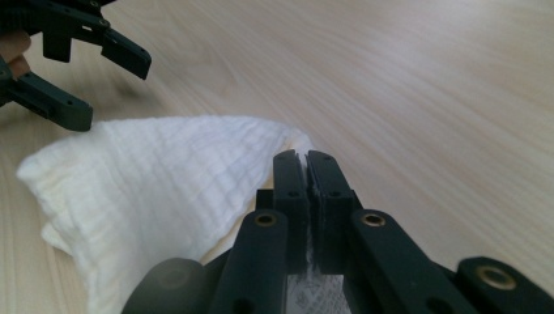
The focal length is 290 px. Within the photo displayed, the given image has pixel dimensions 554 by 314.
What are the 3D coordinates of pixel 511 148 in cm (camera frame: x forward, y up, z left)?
(17.9, 0.5, -15.0)

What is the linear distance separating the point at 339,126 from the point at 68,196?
0.188 m

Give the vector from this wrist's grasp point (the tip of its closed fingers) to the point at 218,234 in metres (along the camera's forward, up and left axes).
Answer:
(0.054, -0.039, 0.043)

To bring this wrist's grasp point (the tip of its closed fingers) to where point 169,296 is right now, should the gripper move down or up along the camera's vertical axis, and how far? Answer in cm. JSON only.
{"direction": "down", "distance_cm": 1.8}

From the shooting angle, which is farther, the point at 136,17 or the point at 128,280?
the point at 136,17

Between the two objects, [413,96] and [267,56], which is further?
[267,56]

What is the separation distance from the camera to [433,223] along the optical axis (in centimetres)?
15.9

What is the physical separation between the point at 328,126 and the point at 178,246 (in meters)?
0.130

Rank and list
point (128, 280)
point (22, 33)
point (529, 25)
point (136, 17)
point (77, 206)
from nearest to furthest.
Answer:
1. point (128, 280)
2. point (77, 206)
3. point (22, 33)
4. point (529, 25)
5. point (136, 17)

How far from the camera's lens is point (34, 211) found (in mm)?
203

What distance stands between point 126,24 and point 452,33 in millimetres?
374

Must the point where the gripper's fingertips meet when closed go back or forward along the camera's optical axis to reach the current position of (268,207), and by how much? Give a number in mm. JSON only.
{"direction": "back", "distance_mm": 27}

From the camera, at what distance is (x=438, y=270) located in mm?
52

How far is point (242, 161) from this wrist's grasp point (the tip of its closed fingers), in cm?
7.6

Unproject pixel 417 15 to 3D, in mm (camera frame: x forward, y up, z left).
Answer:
(279, 140, -139)

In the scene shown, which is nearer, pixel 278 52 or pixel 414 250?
pixel 414 250

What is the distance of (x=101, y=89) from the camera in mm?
283

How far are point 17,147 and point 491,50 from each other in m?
0.416

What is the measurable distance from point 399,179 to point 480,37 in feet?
0.561

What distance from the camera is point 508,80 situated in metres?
0.213

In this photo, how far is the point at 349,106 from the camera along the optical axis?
220 millimetres

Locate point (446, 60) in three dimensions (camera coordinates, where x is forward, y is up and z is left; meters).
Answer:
(0.235, 0.080, -0.142)

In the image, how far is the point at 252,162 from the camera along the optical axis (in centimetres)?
18.1

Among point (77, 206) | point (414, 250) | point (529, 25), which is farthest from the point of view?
point (529, 25)

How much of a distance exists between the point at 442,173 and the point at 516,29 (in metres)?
0.174

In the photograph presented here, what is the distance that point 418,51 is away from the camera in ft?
0.810

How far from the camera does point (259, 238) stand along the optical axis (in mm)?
63
